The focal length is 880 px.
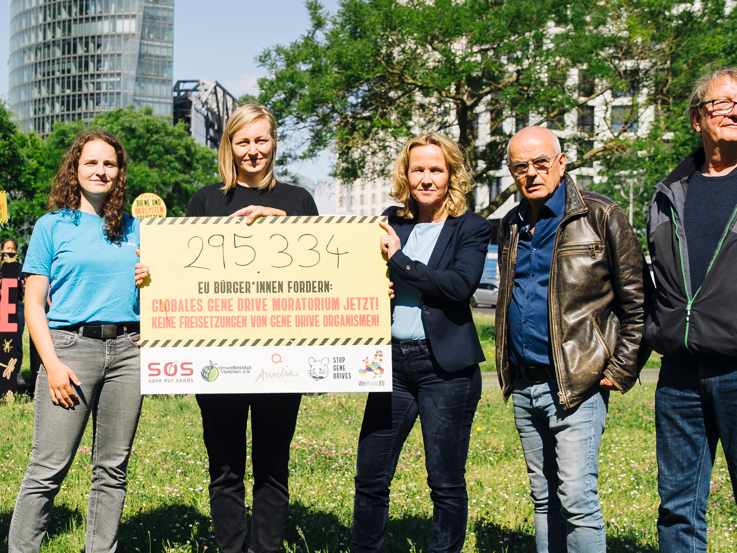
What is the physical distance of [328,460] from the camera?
8329 mm

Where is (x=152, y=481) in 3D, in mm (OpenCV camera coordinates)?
(-1834, 1748, 7235)

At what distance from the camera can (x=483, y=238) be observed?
4730mm

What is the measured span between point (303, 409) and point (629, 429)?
4.04m

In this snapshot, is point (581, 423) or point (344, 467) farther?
point (344, 467)

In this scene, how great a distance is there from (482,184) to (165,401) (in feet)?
46.1

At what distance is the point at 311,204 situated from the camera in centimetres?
473

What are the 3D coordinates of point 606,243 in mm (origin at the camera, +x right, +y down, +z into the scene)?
(1110, -147, 4405)

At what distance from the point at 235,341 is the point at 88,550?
58.5 inches

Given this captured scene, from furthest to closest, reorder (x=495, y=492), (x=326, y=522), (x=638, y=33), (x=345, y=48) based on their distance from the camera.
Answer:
(x=638, y=33), (x=345, y=48), (x=495, y=492), (x=326, y=522)

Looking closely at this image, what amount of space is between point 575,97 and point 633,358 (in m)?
19.2

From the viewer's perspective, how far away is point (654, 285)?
14.6 feet

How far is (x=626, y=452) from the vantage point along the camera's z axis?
949 centimetres

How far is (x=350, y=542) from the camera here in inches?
206

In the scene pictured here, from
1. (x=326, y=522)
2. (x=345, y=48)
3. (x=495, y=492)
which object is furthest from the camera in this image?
(x=345, y=48)

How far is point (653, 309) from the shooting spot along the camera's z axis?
4393 millimetres

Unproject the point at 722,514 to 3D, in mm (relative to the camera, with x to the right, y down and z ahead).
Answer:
(2699, 1846, 7139)

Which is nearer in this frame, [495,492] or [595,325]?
[595,325]

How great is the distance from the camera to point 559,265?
437 cm

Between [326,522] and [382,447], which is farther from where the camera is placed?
[326,522]

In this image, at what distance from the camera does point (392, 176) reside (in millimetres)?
4933

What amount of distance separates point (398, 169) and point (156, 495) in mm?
3533

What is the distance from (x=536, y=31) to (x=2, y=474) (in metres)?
18.2
